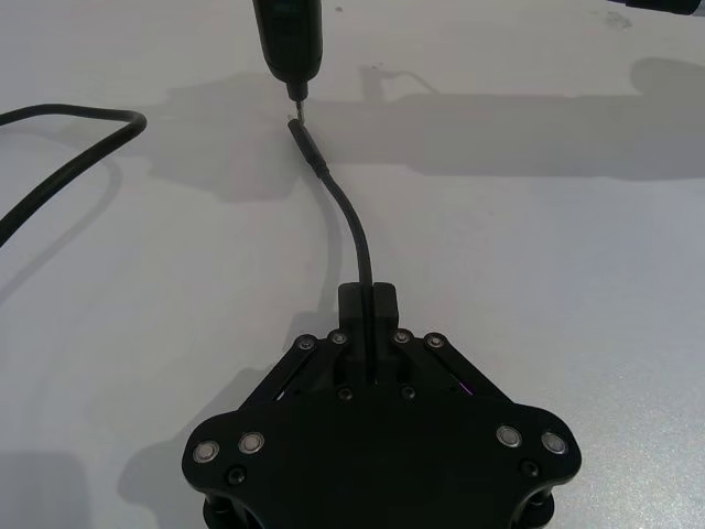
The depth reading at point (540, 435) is 10.4 centimetres.
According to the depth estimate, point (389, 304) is 16.2 centimetres from the camera.
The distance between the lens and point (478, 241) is 21.5 centimetres.
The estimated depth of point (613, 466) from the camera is 16.4 centimetres.
